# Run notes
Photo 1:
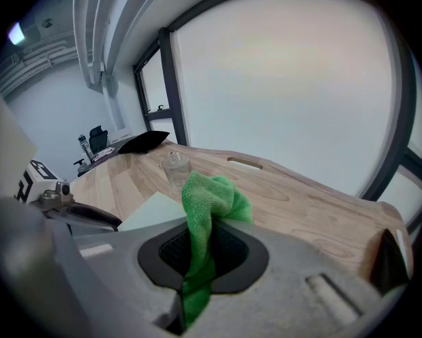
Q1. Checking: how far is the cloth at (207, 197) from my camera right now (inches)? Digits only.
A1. 3.4

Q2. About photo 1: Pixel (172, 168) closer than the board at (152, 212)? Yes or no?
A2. No.

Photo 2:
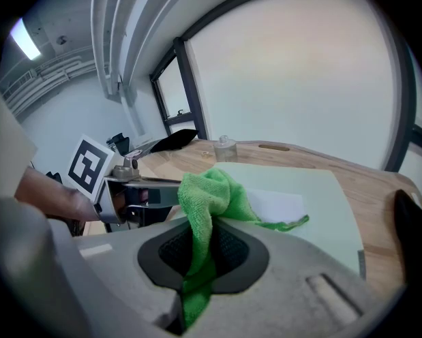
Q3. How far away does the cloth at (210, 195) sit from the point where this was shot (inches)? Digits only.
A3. 3.6

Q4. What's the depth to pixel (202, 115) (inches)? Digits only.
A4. 41.1

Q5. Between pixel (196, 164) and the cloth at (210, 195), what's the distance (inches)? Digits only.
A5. 11.5

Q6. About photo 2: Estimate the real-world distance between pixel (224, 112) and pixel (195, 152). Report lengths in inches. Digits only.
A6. 24.3

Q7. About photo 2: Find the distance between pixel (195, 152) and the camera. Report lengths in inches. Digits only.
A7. 18.9

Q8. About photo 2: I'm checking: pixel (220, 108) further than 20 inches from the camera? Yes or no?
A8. Yes.

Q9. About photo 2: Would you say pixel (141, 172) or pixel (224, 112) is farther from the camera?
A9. pixel (224, 112)

